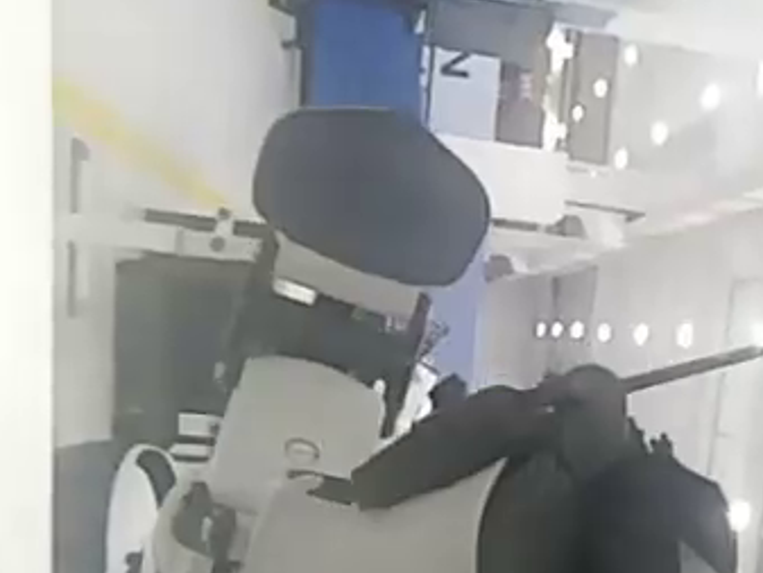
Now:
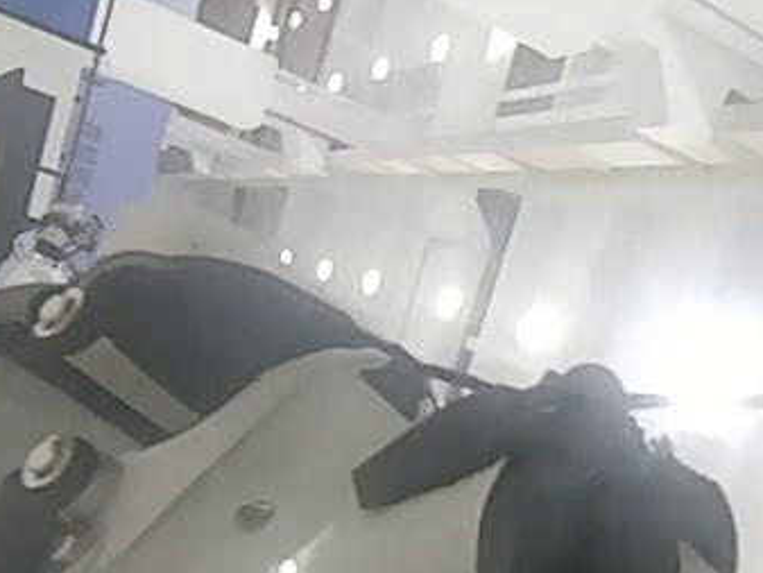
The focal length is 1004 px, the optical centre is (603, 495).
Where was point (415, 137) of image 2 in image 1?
[703, 187]
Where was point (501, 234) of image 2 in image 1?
out of view
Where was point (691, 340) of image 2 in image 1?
out of view
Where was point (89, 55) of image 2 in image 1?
hidden
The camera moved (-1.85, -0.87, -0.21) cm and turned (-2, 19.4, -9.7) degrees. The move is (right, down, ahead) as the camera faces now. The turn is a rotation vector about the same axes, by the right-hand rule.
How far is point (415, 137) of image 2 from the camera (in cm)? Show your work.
Same point in image 1: (703, 187)
Lens distortion: small
Corrected for the turn = (703, 187) rotated by (2, -19.4, 9.7) degrees = (415, 136)
Parallax in y = 136 − 137 = -1 px, too small to triangulate
Depth ≈ 606.0 cm
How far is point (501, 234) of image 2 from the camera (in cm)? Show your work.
Same point in image 1: out of view, so can't triangulate
Depth ≈ 591.3 cm
